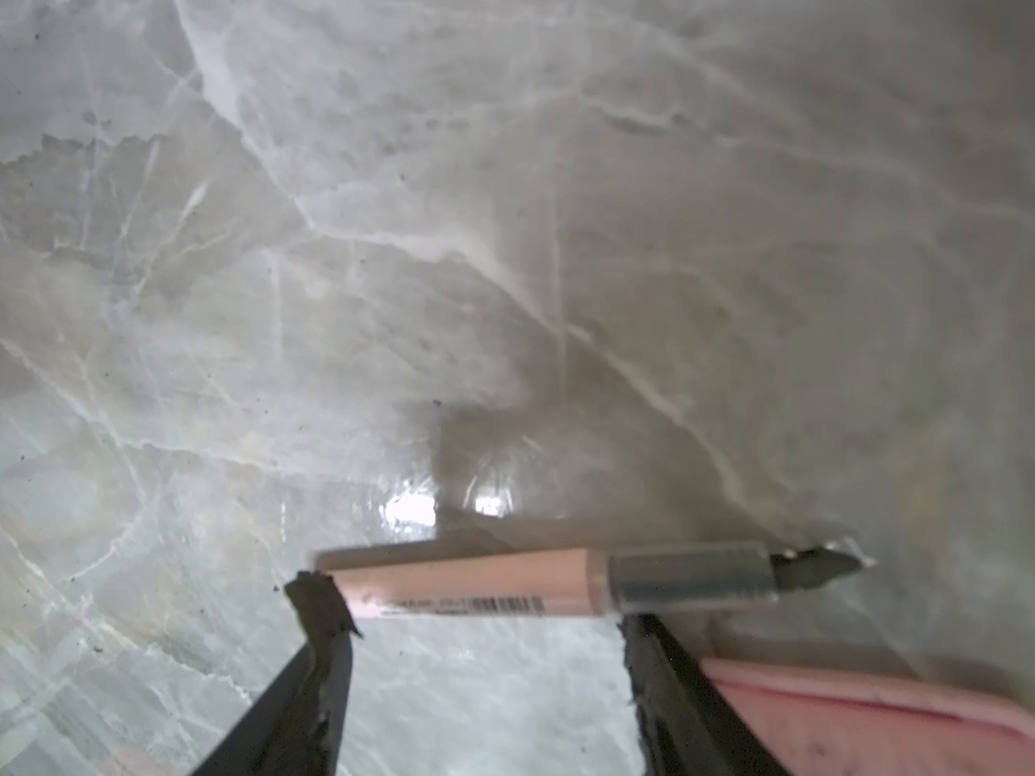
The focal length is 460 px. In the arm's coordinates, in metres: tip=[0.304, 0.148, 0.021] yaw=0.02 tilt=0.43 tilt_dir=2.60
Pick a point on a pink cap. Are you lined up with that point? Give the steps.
Pink cap: pixel (866, 722)
Where the gripper would land: (491, 624)
Offset right in the picture ~ 0.066 m
Offset up in the picture ~ -0.001 m
Picture right, in the arm's axes = (cos(yaw), sin(yaw)) = (cos(0.02), sin(0.02)) = (1.000, 0.020)
Picture up, in the arm's axes = (-sin(yaw), cos(yaw)) = (-0.020, 1.000)
Move = offset right * picture right + offset up * picture up = 0.066 * (1.000, 0.020) + (-0.001) * (-0.020, 1.000) = (0.066, 0.000) m
New position = tip + move = (0.304, 0.148) + (0.066, 0.000) = (0.370, 0.148) m
Distance to move = sqrt(0.066**2 + 0.000**2) = 0.066 m
Lined up (within 0.02 m)? 0.066 >= 0.02, so no
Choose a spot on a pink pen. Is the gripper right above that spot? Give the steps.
Pink pen: pixel (543, 583)
Where the gripper would land: (491, 624)
Offset right in the picture ~ 0.010 m
Offset up in the picture ~ 0.012 m
Picture right, in the arm's axes = (cos(yaw), sin(yaw)) = (cos(0.02), sin(0.02)) = (1.000, 0.020)
Picture up, in the arm's axes = (-sin(yaw), cos(yaw)) = (-0.020, 1.000)
Move = offset right * picture right + offset up * picture up = 0.010 * (1.000, 0.020) + 0.012 * (-0.020, 1.000) = (0.010, 0.012) m
New position = tip + move = (0.304, 0.148) + (0.010, 0.012) = (0.314, 0.160) m
Distance to move = sqrt(0.010**2 + 0.012**2) = 0.016 m
Lined up (within 0.02 m)? 0.016 < 0.02, so yes
